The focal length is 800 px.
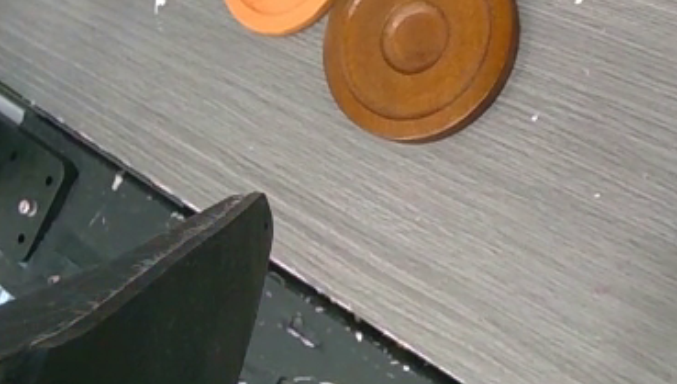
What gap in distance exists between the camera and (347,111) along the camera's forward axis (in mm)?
422

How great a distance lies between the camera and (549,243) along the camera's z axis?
36.1 centimetres

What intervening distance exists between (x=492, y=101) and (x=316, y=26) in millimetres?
121

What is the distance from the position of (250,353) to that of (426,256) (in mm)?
115

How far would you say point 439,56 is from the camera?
397 millimetres

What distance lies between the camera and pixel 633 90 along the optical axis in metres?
0.346

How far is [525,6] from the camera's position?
38.2 centimetres

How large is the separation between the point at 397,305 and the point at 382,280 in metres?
0.015

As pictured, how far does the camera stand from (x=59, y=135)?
21.82 inches

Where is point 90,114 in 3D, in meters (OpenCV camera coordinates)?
(-0.154, -0.051, 0.543)

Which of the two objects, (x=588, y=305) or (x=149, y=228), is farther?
(x=149, y=228)

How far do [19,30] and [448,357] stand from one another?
396mm

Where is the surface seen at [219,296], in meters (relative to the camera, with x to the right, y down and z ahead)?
(-0.018, 0.016, 0.133)

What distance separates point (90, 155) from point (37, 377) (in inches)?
18.45

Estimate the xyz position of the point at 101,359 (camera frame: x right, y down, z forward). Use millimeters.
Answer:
(-26, 19, 98)

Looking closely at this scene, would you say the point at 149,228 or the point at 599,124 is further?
the point at 149,228

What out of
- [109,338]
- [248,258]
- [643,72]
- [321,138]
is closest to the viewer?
[109,338]

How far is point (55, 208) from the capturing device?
1.770ft

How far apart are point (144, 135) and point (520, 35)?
9.79 inches

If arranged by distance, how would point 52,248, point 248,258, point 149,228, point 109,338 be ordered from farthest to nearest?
point 52,248, point 149,228, point 248,258, point 109,338

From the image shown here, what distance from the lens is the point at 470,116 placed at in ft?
1.259

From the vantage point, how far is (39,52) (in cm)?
58.0

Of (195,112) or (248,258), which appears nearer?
(248,258)
